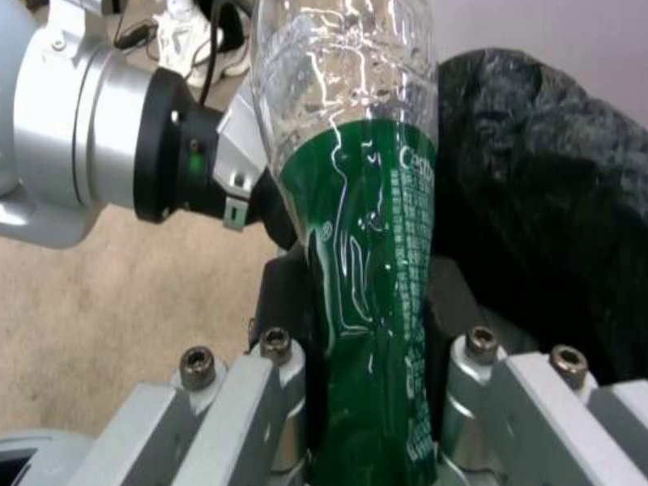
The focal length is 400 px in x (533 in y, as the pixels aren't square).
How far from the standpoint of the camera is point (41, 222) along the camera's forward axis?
224 mm

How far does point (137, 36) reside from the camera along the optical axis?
1.714 meters

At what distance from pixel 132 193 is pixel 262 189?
0.071 meters

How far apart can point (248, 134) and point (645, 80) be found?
28.8 centimetres

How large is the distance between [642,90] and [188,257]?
78.6 cm

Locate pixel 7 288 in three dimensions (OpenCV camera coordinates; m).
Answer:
(-0.752, 0.082, 0.923)

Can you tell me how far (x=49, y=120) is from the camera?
0.637 feet

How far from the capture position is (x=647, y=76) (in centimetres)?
28.9

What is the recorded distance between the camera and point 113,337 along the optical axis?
76.7cm

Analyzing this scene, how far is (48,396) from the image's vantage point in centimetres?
70.8

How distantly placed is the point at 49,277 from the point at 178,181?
0.898 metres

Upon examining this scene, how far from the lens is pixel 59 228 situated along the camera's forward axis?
0.229 meters

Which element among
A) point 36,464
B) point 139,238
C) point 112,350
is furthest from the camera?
point 139,238

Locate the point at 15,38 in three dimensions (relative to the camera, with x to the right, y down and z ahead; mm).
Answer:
(-150, -75, 192)

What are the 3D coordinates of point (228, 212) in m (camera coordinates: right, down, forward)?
(-0.055, -0.013, 0.230)

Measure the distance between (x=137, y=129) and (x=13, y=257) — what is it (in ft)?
3.463

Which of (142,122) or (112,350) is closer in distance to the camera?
(142,122)

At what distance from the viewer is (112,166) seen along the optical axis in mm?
208

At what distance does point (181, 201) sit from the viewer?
0.229 m

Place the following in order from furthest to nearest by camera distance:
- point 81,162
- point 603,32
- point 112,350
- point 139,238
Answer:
point 139,238 → point 112,350 → point 603,32 → point 81,162

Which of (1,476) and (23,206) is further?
(1,476)

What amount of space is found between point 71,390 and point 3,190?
2.029 ft
